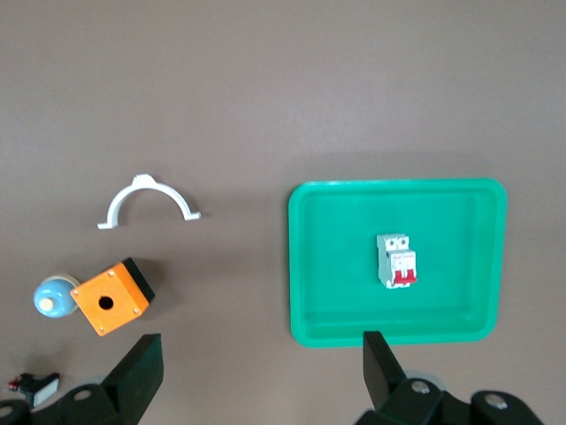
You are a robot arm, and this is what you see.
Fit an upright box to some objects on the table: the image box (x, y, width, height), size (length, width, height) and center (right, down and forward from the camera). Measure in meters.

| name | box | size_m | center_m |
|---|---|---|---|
| orange box | [70, 259, 85, 77] | [0.080, 0.078, 0.065] | [-0.246, 0.120, 0.511] |
| white plastic arch | [98, 174, 103, 55] | [0.148, 0.074, 0.021] | [-0.202, -0.019, 0.512] |

